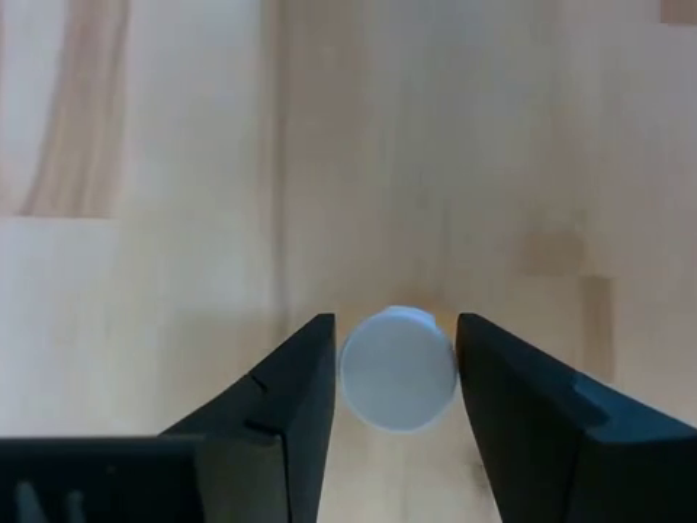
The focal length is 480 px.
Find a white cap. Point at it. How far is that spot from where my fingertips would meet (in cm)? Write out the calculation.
Where the fingertips would meet: pixel (409, 342), depth ≈ 10.9 cm
White cap: pixel (398, 369), depth ≈ 10.0 cm
Ahead = object depth − fingertip depth = 10.0 − 10.9 = -0.9 cm
Right of the fingertips ≈ -0.3 cm
Down from the fingertips ≈ 0.4 cm
Total distance = √(ahead² + right² + down²) = √((-0.9)² + (-0.3)² + 0.4²) = 1.0 cm
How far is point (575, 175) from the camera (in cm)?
16.8
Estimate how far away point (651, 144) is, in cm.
17.0
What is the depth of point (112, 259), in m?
0.157
